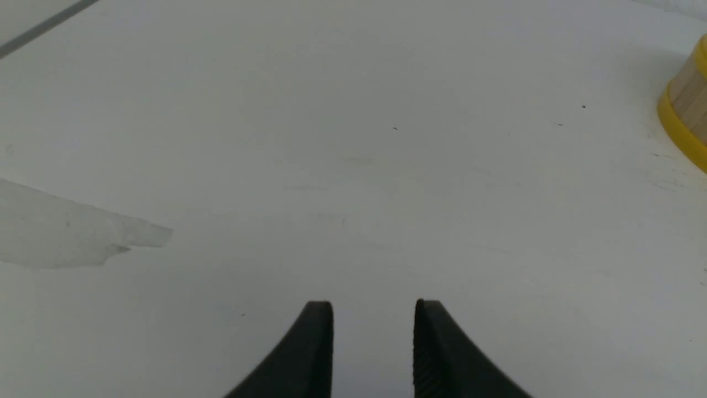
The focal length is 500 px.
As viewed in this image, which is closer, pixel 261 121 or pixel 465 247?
pixel 465 247

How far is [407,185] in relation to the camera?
30.4 centimetres

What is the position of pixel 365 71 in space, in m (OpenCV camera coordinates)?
(0.007, -0.105, 0.390)

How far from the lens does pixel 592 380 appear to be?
23.2 centimetres

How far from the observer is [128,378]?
198mm

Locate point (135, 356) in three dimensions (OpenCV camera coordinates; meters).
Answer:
(-0.090, 0.062, 0.205)

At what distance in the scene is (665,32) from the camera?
57.6 cm

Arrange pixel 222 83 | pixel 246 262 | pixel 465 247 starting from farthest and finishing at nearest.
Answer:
pixel 222 83 → pixel 465 247 → pixel 246 262

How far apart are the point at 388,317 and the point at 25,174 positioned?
0.20 m

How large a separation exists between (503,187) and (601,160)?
96 mm

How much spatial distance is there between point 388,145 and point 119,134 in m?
0.16

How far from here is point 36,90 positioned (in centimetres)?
30.3

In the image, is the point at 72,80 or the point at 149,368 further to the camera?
the point at 72,80

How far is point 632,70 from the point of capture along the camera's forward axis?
0.48 m

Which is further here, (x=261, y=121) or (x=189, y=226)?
(x=261, y=121)

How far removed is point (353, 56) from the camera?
403mm

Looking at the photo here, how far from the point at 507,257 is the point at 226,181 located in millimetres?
162

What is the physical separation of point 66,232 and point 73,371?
0.239 feet

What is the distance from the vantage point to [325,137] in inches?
12.69

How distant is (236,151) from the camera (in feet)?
0.98

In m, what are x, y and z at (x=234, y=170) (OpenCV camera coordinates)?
(-0.070, -0.020, 0.287)

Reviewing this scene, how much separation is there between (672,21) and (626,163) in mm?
370

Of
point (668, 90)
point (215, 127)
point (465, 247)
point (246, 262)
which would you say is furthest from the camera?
point (668, 90)
